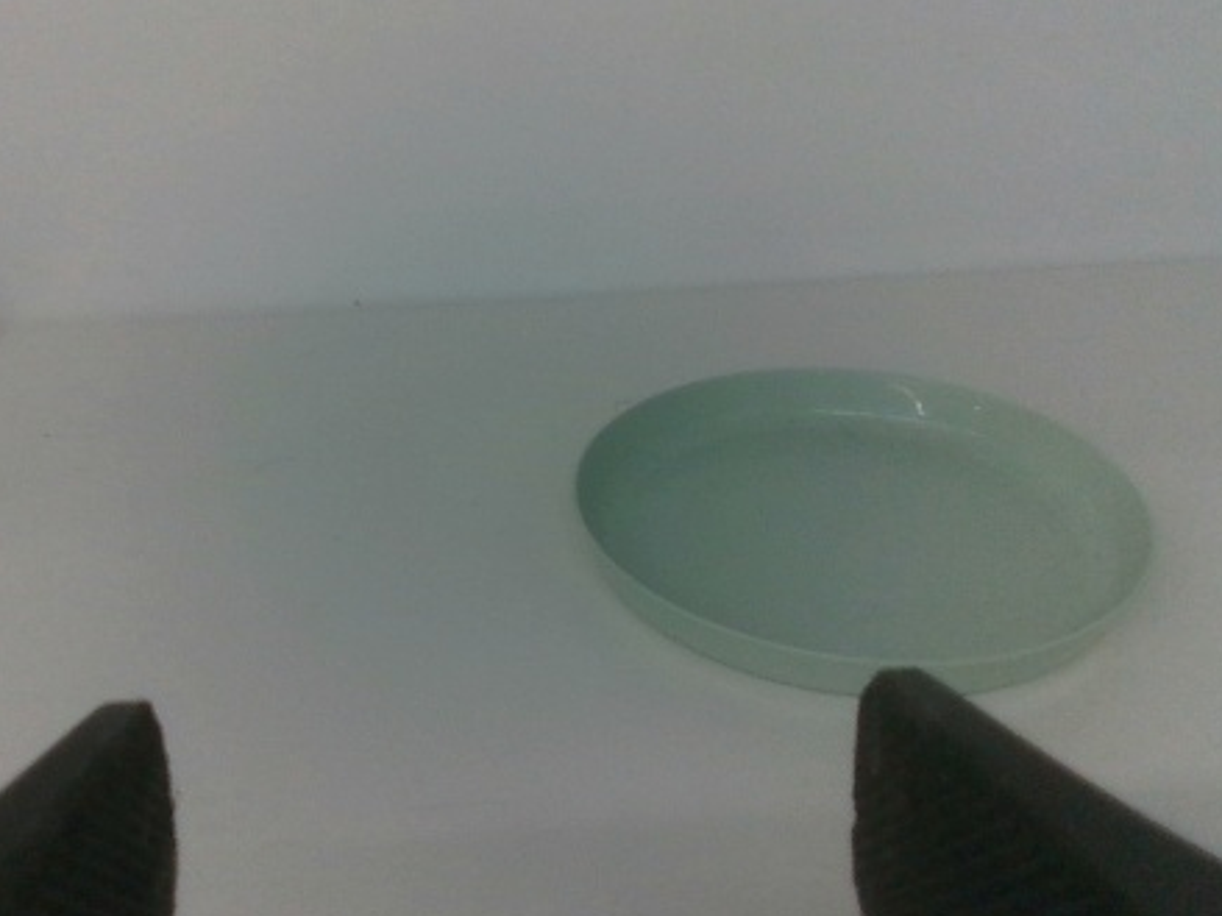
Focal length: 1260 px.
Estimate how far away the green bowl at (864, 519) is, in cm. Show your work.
Physical size ≈ 17.9 cm
Edge pixels: (588, 531), (1151, 531)
Size in the image = 1151 - 588 = 563 px
Distance = focal length * physical size / size in the image = 1260 * 17.9 / 563 = 40.1 cm
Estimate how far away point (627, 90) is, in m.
0.583
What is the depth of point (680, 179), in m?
0.605
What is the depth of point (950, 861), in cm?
9.7
